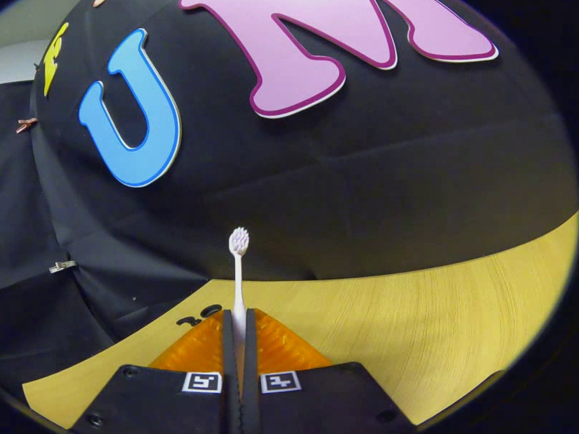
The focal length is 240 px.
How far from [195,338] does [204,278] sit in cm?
51.3

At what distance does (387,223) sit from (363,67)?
235mm

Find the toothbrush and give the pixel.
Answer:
[238,274]

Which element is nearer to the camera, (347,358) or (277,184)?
(347,358)

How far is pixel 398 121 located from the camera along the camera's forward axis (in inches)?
9.23

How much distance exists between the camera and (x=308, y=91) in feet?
0.791

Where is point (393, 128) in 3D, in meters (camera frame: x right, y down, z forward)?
(0.133, -0.115, 0.241)

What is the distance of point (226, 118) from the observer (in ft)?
0.957

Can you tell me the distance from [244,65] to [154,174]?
0.281 metres

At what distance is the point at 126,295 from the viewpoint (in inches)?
23.57

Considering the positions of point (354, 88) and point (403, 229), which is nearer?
point (354, 88)

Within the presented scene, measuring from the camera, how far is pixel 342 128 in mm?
262

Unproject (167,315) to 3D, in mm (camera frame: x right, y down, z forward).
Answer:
(-291, 293, 481)

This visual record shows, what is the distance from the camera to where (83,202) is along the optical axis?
1.692 ft

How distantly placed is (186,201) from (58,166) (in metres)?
0.572

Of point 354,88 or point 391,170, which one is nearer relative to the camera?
point 354,88

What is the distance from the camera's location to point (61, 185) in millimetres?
481

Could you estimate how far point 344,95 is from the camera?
237 mm
